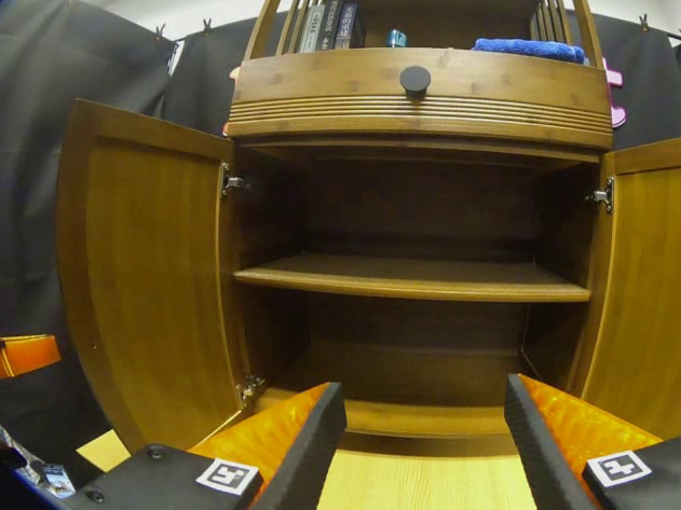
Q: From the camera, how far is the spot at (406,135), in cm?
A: Looks like 41.9 centimeters.
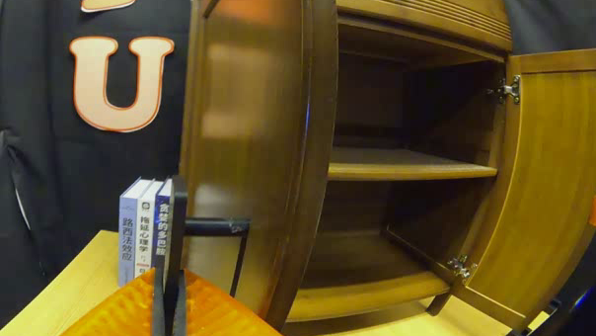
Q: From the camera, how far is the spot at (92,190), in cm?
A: Looks like 86.4 centimeters.
